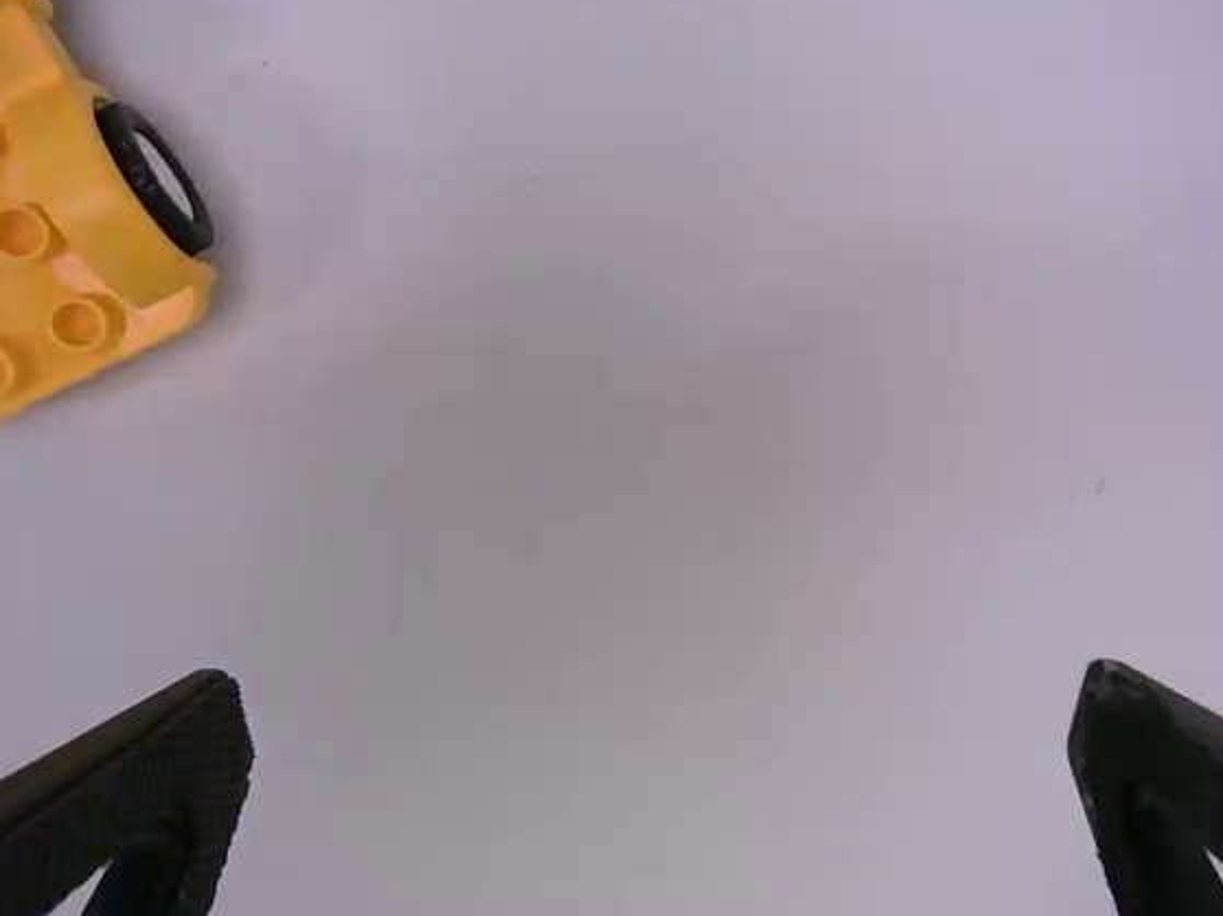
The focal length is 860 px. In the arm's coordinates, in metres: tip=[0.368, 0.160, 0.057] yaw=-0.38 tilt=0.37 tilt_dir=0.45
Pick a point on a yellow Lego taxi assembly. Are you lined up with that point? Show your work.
Yellow Lego taxi assembly: at (82, 231)
Where the gripper would land: (547, 490)
Offset right in the image ≈ -0.071 m
Offset up in the image ≈ 0.054 m
Image right, in the arm's axes = (cos(yaw), sin(yaw)) = (cos(-0.38), sin(-0.38)) = (0.929, -0.371)
Image up, in the arm's axes = (-sin(yaw), cos(yaw)) = (0.371, 0.929)
Move = offset right × image right + offset up × image up = -0.071 × (0.929, -0.371) + 0.054 × (0.371, 0.929) = (-0.046, 0.077) m
Goal = tip + move = (0.368, 0.160) + (-0.046, 0.077) = (0.322, 0.237) m
Length of the move = √((-0.046)² + 0.077²) = 0.090 m
Lined up (within 0.02 m)? 0.090 ≥ 0.02, so no
